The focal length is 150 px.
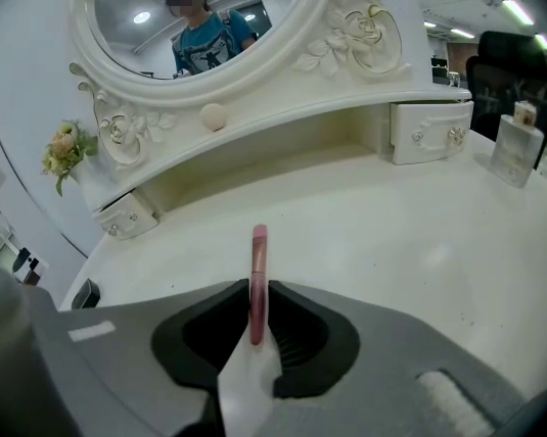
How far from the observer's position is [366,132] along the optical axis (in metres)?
0.203

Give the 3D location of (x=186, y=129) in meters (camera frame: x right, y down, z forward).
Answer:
(-0.165, -0.171, 0.240)

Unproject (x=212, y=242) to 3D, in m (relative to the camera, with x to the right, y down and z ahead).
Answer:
(-0.071, 0.029, 0.171)

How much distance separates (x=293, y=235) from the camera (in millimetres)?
147

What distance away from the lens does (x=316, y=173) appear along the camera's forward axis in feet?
0.696

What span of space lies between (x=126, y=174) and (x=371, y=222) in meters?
0.498

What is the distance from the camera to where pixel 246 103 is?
0.716ft

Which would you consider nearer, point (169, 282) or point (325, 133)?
point (169, 282)

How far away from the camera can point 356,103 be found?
13.1 centimetres

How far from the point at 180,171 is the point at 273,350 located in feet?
1.096

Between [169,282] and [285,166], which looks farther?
[285,166]

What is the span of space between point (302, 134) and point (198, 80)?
0.200 metres

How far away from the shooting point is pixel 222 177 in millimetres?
297

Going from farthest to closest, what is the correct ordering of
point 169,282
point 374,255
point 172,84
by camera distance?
1. point 172,84
2. point 169,282
3. point 374,255

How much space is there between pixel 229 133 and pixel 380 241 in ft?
0.623

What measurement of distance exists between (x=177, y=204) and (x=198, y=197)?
0.052 m

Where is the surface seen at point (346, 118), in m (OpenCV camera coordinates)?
(0.134, -0.175, 0.234)

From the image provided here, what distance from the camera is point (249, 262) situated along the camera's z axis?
13.9 centimetres

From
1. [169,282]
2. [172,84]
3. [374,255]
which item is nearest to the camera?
[374,255]

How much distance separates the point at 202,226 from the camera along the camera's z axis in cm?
19.8

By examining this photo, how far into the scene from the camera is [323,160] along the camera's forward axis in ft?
0.754

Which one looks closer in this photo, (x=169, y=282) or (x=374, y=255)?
(x=374, y=255)

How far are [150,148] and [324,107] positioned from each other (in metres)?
0.342
